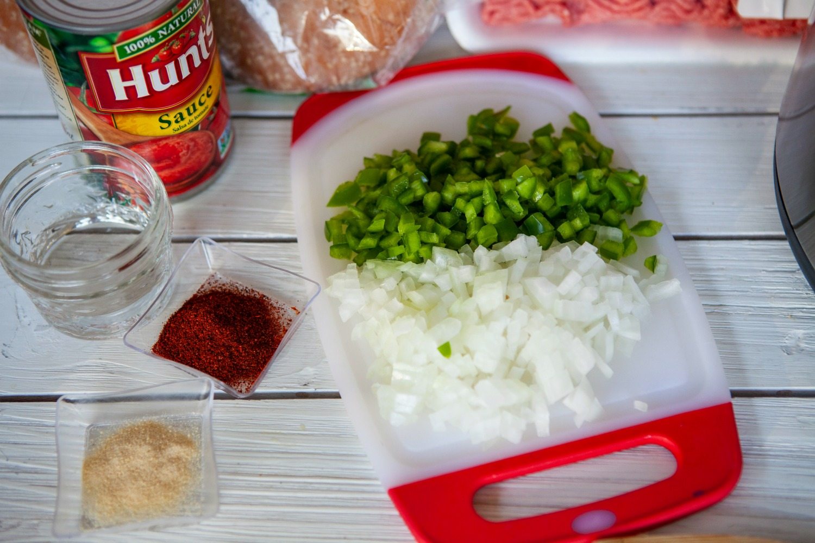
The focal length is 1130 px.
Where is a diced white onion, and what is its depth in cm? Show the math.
Position in the image: (497, 331)
Endpoints: (355, 339), (678, 292)
Apparent size = √((678 - 355)² + (339 - 292)²) = 326 px
Physical size ≈ 14.0 cm
Depth = focal length × physical size / apparent size = 1130 × 14.0 / 326 = 48.5 cm
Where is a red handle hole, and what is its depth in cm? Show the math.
Position in the image: (575, 484)
Endpoints: (474, 507), (675, 460)
Apparent size = √((675 - 474)² + (507 - 460)²) = 206 px
Physical size ≈ 8.6 cm
Depth = focal length × physical size / apparent size = 1130 × 8.6 / 206 = 47.2 cm
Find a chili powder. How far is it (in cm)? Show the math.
Position in the image: (226, 331)
Endpoints: (156, 341), (289, 324)
Apparent size = √((289 - 156)² + (341 - 324)²) = 134 px
Physical size ≈ 5.9 cm
Depth = focal length × physical size / apparent size = 1130 × 5.9 / 134 = 49.8 cm
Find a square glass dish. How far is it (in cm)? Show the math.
Position in the image: (225, 272)
Endpoints: (125, 334), (318, 283)
Apparent size = √((318 - 125)² + (334 - 283)²) = 200 px
Physical size ≈ 9.2 cm
Depth = focal length × physical size / apparent size = 1130 × 9.2 / 200 = 52.0 cm
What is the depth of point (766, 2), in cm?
58.8
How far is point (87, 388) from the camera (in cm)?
49.6
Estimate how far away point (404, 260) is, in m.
0.505
